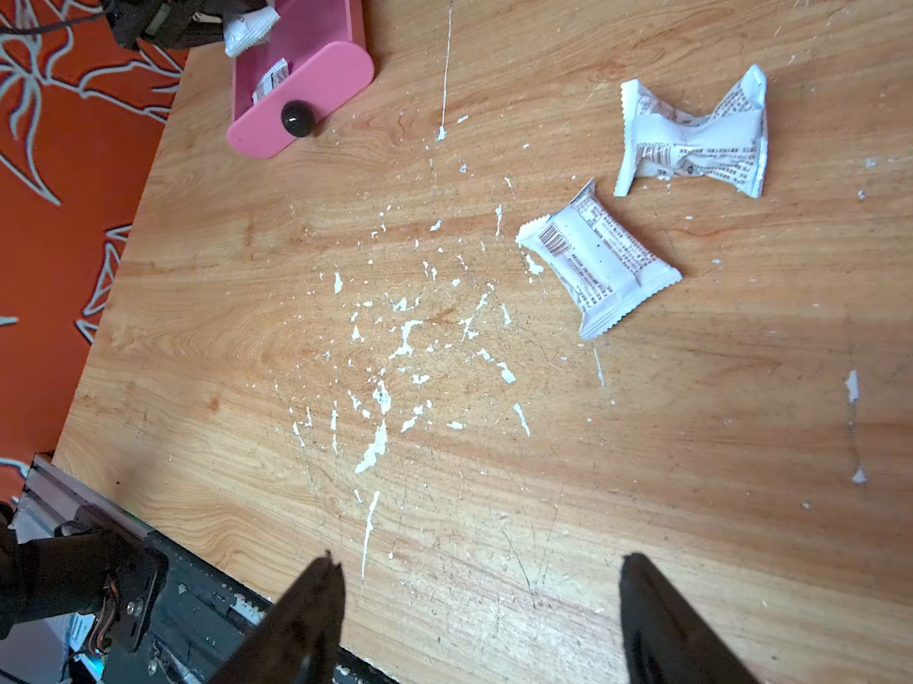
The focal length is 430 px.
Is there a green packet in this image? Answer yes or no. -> No.
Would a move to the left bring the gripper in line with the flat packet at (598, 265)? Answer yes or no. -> No.
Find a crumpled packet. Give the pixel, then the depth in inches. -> (695, 134), 8.1 inches
